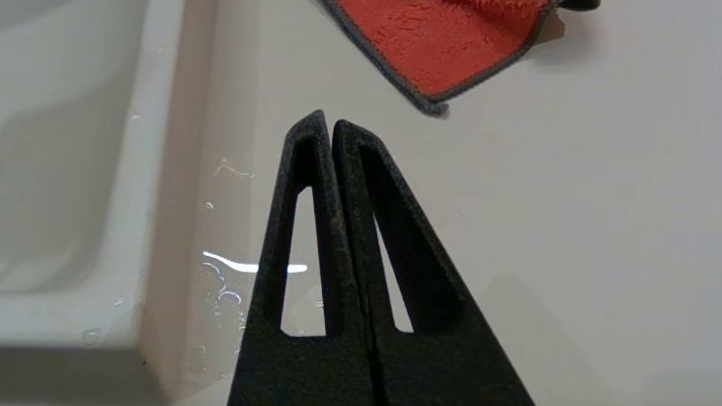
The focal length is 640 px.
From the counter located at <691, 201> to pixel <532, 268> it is 8.1 cm.
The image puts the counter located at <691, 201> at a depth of 29.0 cm.
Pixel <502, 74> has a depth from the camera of 31.4 cm.
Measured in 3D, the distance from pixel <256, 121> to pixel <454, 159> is 9.1 cm.
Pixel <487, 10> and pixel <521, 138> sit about 6.9 cm from each other.
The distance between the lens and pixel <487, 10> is 31.5 cm.
